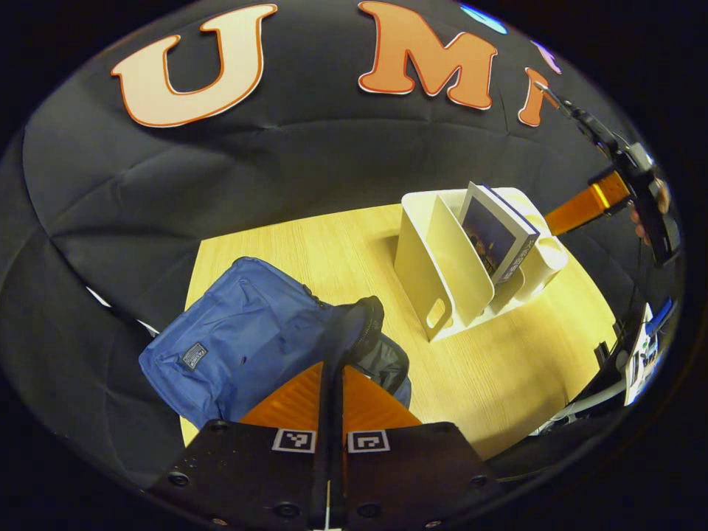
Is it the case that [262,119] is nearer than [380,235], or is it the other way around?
[262,119]

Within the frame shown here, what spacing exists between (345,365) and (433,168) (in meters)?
0.618

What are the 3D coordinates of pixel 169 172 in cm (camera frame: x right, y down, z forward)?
(-37.3, -22.7, 33.9)

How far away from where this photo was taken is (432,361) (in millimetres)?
368

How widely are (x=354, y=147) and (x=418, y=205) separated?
0.204 meters

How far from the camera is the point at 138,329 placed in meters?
0.507

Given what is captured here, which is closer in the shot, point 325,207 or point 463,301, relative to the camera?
point 463,301

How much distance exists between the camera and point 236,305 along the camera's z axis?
330mm

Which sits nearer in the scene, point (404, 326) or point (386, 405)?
point (386, 405)

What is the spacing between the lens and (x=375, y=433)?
0.065m

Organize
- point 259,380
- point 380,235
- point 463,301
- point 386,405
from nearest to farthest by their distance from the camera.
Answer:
point 386,405 < point 259,380 < point 463,301 < point 380,235

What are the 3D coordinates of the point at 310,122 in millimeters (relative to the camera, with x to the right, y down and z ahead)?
(-75, -314, 368)

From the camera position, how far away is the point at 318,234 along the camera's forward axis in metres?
0.593

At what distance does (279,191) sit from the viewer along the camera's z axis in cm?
51.3

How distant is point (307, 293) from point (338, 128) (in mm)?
369

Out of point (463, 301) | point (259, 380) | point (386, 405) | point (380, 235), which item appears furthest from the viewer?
point (380, 235)

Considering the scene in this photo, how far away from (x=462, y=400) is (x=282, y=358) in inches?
12.41

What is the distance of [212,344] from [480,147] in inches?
32.03

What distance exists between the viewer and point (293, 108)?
32.8cm

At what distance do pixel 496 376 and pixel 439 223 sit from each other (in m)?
0.360

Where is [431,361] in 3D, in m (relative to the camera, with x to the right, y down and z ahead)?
(0.141, 0.187, 0.368)

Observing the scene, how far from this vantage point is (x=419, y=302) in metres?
0.423

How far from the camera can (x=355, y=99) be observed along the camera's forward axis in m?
0.343
